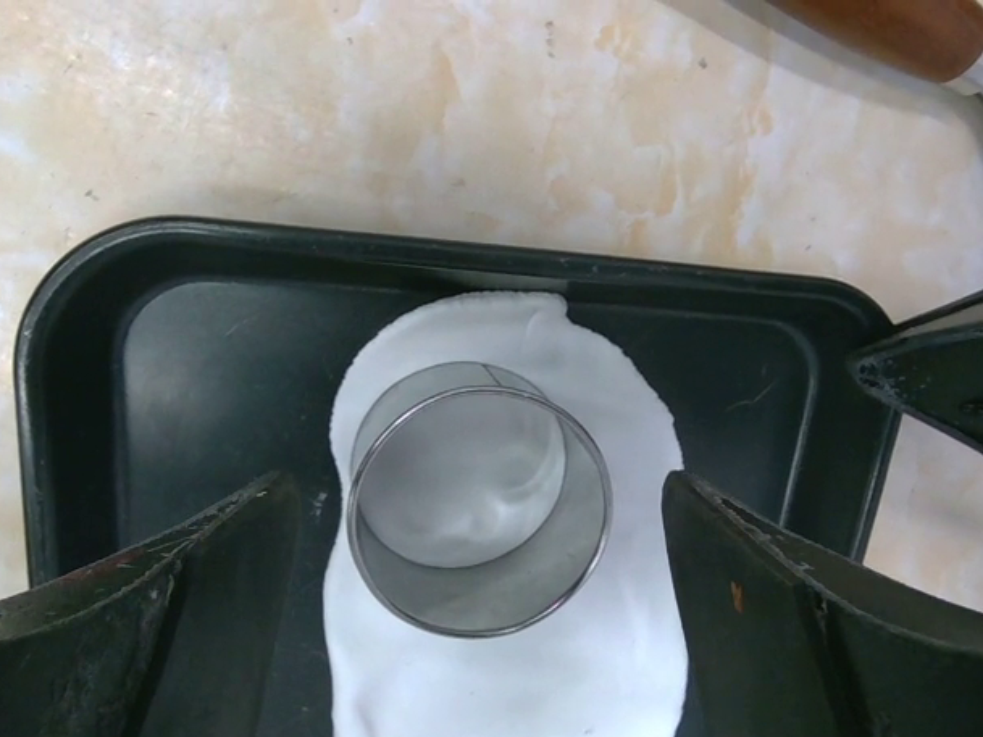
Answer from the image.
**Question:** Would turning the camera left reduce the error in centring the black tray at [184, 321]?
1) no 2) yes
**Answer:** 2)

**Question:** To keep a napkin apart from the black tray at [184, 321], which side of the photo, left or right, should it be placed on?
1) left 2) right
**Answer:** 2)

